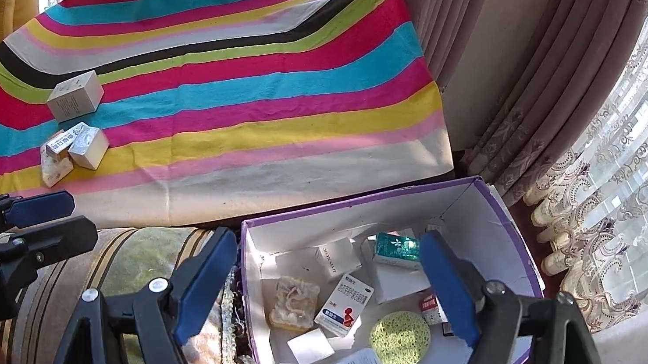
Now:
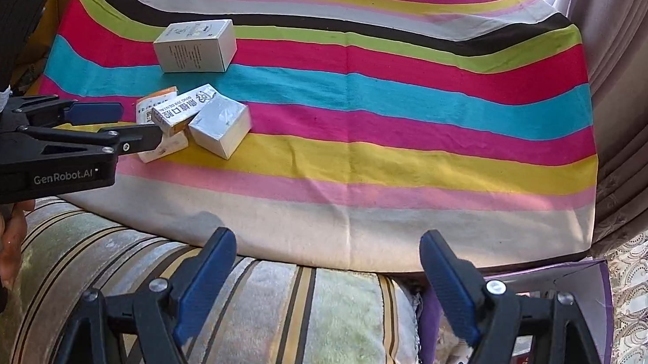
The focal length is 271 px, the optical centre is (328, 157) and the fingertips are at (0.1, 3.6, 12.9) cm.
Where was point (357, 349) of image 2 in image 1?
[147, 264]
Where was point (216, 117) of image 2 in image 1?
[82, 141]
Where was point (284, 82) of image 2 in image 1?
[134, 106]
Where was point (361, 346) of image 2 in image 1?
[152, 262]
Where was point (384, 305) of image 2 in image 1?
[186, 242]
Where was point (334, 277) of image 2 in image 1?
[153, 228]
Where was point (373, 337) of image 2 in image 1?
[165, 259]
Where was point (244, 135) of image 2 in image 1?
[104, 150]
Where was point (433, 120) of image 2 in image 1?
[244, 101]
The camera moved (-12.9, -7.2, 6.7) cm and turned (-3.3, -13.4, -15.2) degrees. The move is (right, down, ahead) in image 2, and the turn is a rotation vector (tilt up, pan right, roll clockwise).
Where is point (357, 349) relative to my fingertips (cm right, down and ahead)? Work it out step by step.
In image 1: (147, 264)
Lens distortion: too large to triangulate
Depth by eye ~ 12.5 cm
Right of the camera ~ 1.6 cm
Down from the camera ~ 11.0 cm
Offset = (right, down, depth) - fingertips = (1.6, 11.0, 12.5) - (0.1, 3.6, 12.9) = (1.5, 7.4, -0.4) cm
Between the fingers? no
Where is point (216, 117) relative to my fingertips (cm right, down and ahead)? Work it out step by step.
In image 1: (82, 141)
Lens distortion: too large to triangulate
Depth by eye ~ 22.6 cm
Right of the camera ~ -10.0 cm
Down from the camera ~ -3.6 cm
Offset = (right, down, depth) - fingertips = (-10.0, -3.6, 22.6) - (0.1, 3.6, 12.9) = (-10.1, -7.2, 9.7) cm
Between the fingers? no
